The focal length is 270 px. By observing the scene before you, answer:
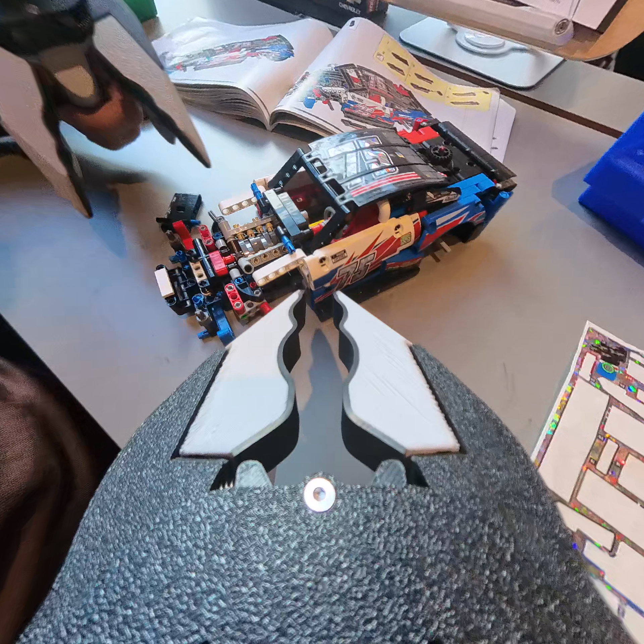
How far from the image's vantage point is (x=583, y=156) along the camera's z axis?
317 mm

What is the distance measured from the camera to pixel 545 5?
0.30 metres

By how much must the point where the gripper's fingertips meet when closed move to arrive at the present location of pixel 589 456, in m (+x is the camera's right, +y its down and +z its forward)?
(0.176, 0.102, 0.025)

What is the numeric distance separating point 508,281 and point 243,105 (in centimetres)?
33.9

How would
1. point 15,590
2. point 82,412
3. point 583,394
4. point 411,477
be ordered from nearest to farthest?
point 411,477 → point 15,590 → point 583,394 → point 82,412

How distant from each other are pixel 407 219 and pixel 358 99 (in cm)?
21.8

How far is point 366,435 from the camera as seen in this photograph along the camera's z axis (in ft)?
0.23

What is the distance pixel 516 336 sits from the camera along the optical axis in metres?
0.21

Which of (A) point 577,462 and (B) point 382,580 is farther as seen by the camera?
(A) point 577,462

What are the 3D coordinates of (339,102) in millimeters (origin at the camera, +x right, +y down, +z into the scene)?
(20, -248, 304)

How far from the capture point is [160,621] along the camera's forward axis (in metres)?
0.04

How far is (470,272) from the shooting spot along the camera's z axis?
241 mm

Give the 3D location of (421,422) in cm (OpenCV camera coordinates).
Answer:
(2.6, 2.6, 7.0)

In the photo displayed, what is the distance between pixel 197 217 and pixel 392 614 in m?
0.29

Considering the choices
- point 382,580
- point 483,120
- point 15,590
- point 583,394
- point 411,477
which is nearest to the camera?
point 382,580

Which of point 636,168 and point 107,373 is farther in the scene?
point 636,168

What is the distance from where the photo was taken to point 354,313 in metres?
0.12

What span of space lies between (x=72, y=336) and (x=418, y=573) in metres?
0.26

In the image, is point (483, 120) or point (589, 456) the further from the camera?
point (483, 120)

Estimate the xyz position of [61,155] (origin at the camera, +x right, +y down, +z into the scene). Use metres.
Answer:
(-0.170, -0.109, 0.176)

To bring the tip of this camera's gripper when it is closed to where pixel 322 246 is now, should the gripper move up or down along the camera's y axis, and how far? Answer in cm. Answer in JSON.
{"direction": "up", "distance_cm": 3.9}

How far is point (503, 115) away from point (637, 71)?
1.62m

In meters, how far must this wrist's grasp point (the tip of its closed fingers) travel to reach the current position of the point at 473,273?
0.16

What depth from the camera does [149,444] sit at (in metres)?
0.06

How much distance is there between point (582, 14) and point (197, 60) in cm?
44.4

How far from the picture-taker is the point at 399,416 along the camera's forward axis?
71mm

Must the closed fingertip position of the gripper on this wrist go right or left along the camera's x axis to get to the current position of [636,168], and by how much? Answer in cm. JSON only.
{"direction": "right", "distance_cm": 26.6}
